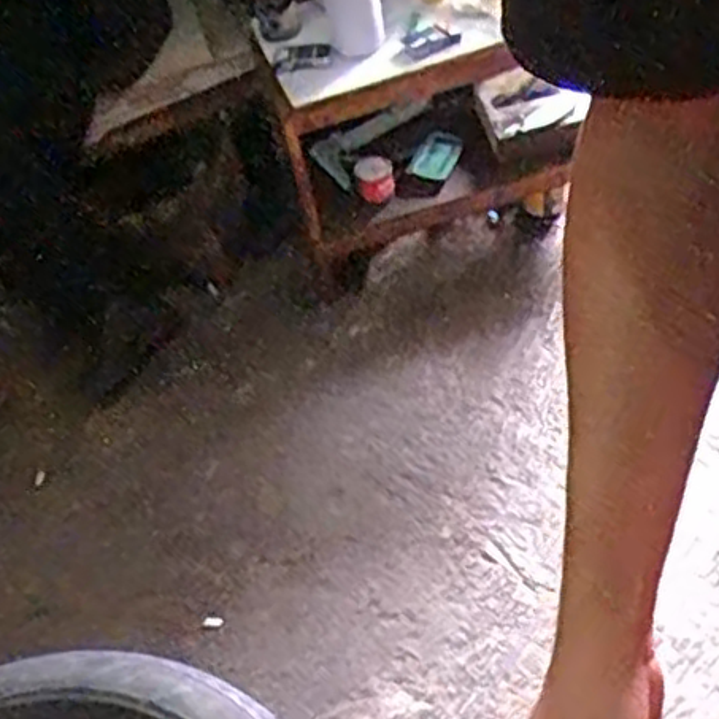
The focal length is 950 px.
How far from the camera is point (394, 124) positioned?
169.1cm

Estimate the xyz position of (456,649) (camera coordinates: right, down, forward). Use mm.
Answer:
(137, 410, 1353)

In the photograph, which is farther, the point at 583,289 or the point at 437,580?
the point at 437,580

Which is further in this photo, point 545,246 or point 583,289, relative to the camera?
point 545,246

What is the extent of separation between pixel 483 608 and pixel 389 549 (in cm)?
17.0

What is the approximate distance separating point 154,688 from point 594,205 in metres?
0.563

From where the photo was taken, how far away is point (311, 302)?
1721 millimetres

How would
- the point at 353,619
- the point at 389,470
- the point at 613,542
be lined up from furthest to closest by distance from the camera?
the point at 389,470 > the point at 353,619 > the point at 613,542

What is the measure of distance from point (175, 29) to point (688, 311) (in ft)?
4.548

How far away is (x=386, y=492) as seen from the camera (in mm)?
1518

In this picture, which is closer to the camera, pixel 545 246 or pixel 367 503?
pixel 367 503

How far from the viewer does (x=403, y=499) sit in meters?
1.508

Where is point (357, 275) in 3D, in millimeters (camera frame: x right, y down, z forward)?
(-3, -156, 1750)

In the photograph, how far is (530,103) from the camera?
1.749 metres

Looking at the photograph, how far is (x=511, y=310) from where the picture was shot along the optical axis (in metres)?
1.696

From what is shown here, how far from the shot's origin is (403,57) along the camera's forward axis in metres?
1.566

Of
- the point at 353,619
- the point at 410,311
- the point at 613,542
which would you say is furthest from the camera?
the point at 410,311

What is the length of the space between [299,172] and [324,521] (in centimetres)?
60.0

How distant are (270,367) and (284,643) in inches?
19.86

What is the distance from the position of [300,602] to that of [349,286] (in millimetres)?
589

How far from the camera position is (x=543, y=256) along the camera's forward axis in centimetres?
175.5

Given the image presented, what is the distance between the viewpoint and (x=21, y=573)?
1600 mm

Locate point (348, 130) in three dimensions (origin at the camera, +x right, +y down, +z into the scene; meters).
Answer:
(-0.019, -0.402, 1.661)
